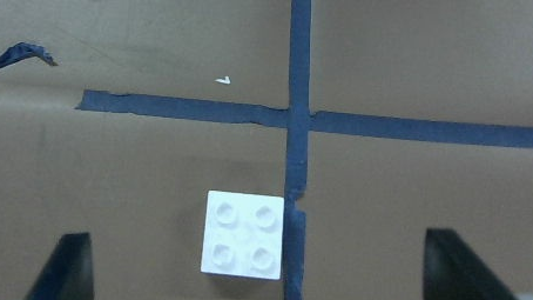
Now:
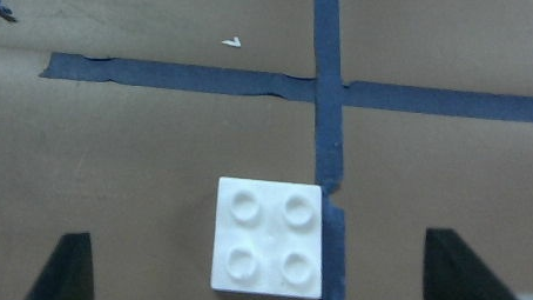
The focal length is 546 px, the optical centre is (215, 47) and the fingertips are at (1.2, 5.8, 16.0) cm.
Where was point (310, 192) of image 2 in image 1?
[275, 202]
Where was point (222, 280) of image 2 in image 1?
[208, 266]
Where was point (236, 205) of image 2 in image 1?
[220, 212]
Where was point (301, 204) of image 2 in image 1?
[268, 211]
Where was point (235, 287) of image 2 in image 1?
[217, 271]
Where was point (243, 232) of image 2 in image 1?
[224, 232]
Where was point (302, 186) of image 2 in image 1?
[270, 197]
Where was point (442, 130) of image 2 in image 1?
[387, 150]
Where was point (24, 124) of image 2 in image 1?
[64, 146]
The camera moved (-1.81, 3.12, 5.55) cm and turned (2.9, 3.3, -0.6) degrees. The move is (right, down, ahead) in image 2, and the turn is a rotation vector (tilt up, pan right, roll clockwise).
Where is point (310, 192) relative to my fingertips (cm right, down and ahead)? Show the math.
Same point in image 1: (275, 202)
Lens distortion: small
Corrected for the turn = (275, 202) rotated by (-2.9, -3.3, 0.6) degrees = (242, 232)
Parallax in x = 242 - 310 = -68 px
Pixels from centre = 242 - 215 = 27 px
Depth = (focal length · move right - pixels from centre · move ahead) / parallax = (546 · (-1.81) - 27 · 5.55) / (-68) = (-988.26 - 149.85) / (-68) = -1138.11 / (-68) = 16.7 cm
Right of the camera = (x - centre x) · depth / focal length = (310 - 215) · 16.7 / 546 = 2.9 cm
Down from the camera = (y - centre y) · depth / focal length = (192 - 47) · 16.7 / 546 = 4.4 cm
Offset = (right, down, depth) - fingertips = (2.9, 4.4, 16.7) - (1.2, 5.8, 16.0) = (1.7, -1.4, 0.7) cm
Between the fingers? maybe
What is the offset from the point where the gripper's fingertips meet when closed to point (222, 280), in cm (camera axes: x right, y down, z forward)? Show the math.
Same point in image 1: (208, 266)
Lens distortion: small
Corrected for the turn = (208, 266) rotated by (-2.9, -3.3, 0.6) degrees = (173, 299)
Parallax in x = 173 - 222 = -49 px
Pixels from centre = 173 - 215 = -42 px
Depth = (focal length · move right - pixels from centre · move ahead) / parallax = (546 · (-1.81) - (-42) · 5.55) / (-49) = (-988.26 - (-233.1)) / (-49) = -755.16 / (-49) = 15.4 cm
Right of the camera = (x - centre x) · depth / focal length = (222 - 215) · 15.4 / 546 = 0.2 cm
Down from the camera = (y - centre y) · depth / focal length = (280 - 47) · 15.4 / 546 = 6.6 cm
Offset = (right, down, depth) - fingertips = (0.2, 6.6, 15.4) - (1.2, 5.8, 16.0) = (-1.0, 0.8, -0.6) cm
Between the fingers? yes
